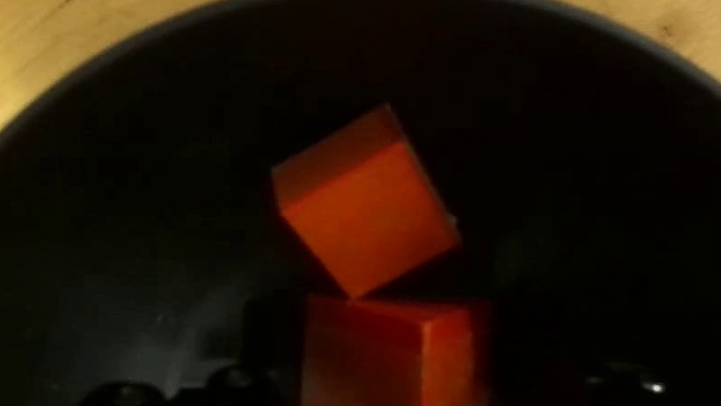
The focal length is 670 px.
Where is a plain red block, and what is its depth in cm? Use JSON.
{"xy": [361, 207], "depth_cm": 14.1}
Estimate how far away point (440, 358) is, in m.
0.140
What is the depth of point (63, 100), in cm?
10.6
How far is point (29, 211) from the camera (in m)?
0.127
